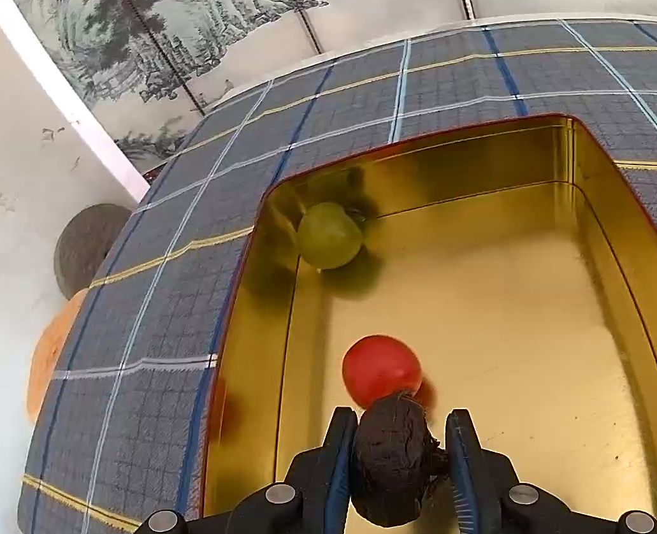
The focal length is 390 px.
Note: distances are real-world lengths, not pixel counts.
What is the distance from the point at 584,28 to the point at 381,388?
489 millimetres

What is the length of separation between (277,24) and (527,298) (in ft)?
3.786

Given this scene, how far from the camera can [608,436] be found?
0.366 ft

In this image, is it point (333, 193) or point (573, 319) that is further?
point (333, 193)

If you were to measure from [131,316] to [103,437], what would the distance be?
10.6cm

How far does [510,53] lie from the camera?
1.116 feet

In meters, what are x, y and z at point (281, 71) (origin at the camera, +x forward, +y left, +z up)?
(0.574, 0.086, 0.313)

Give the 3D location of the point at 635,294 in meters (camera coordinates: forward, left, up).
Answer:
(0.133, -0.132, -0.008)

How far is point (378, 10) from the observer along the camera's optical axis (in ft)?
2.737

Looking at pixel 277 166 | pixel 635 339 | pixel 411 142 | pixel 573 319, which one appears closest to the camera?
pixel 635 339

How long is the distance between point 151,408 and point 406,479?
201 mm

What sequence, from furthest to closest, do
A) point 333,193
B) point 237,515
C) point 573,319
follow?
1. point 333,193
2. point 573,319
3. point 237,515

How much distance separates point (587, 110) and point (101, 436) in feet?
1.440

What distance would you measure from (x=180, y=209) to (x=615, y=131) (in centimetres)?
39.5

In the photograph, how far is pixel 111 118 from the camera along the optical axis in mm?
1368

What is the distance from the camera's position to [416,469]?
8.7 centimetres

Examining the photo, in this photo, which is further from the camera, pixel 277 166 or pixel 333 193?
pixel 277 166

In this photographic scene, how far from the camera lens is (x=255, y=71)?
1.153m

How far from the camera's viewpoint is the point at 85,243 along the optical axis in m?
1.349

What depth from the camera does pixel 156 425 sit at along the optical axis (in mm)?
218

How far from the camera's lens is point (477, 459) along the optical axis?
0.259ft

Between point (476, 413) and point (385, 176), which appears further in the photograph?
point (385, 176)

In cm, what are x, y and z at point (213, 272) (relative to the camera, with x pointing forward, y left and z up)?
(28.6, 8.7, -0.2)
